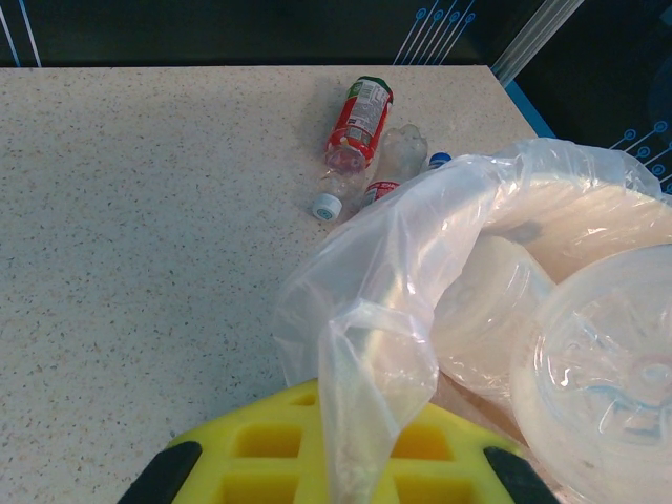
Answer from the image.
less depth (pixel (83,188) vs pixel (293,128)): Pixel (83,188).
pixel (293,128) ↔ pixel (83,209) distance: 26.2 cm.
d(pixel (83,188), pixel (492,482)): 43.6 cm.
pixel (464,23) rearward offset from pixel (83,209): 29.4 cm.
